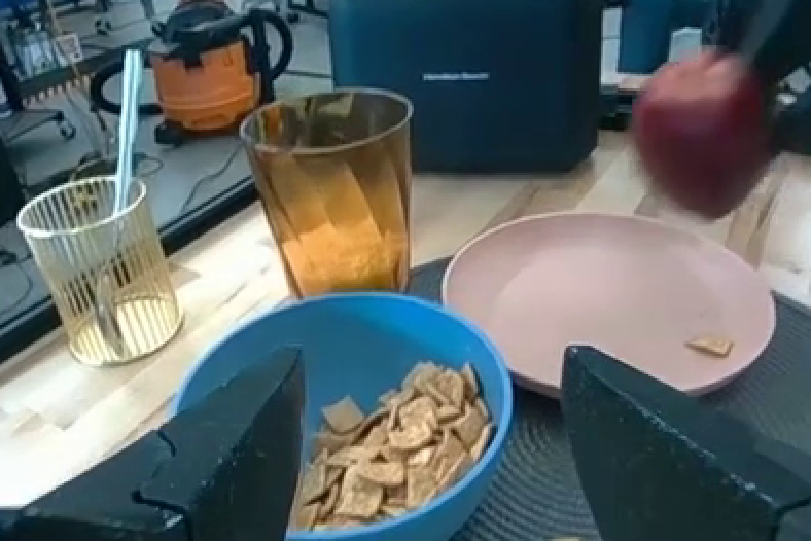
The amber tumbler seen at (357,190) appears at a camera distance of 0.331 m.
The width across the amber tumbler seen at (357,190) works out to 0.076 m.
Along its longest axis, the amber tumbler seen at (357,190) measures 0.115 m.
